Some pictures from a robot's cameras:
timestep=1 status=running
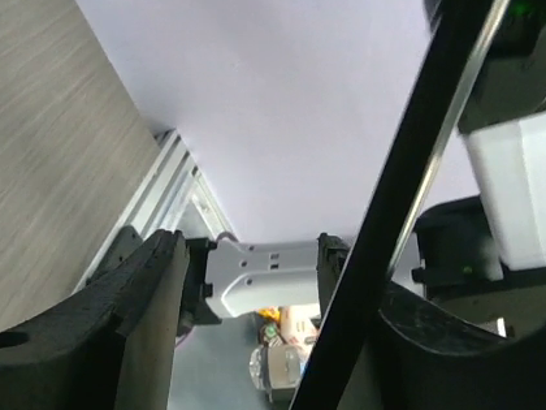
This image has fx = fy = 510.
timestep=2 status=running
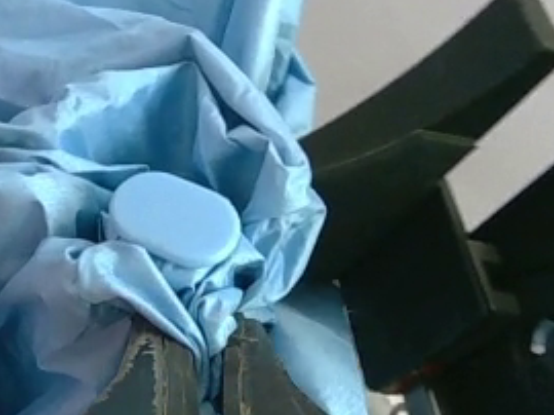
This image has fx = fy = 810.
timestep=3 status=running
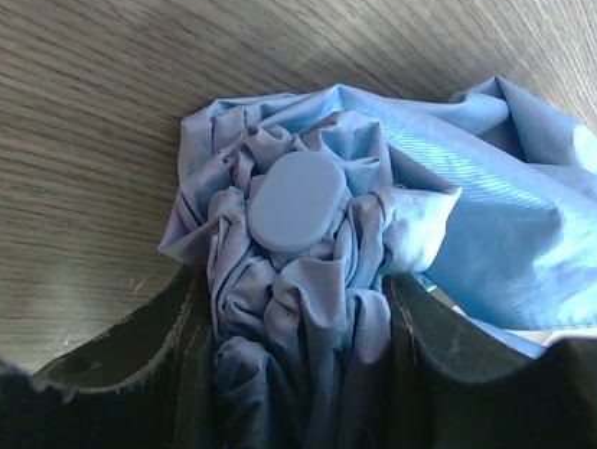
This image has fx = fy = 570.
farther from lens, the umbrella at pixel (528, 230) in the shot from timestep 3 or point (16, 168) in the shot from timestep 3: umbrella at pixel (528, 230) in the shot from timestep 3
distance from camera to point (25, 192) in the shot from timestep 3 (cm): 11.6
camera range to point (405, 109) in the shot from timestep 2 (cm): 19.5
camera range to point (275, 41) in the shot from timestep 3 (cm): 13.1
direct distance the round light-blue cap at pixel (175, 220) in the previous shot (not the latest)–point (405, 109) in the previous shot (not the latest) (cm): 7.8
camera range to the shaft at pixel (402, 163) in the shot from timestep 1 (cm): 7.9
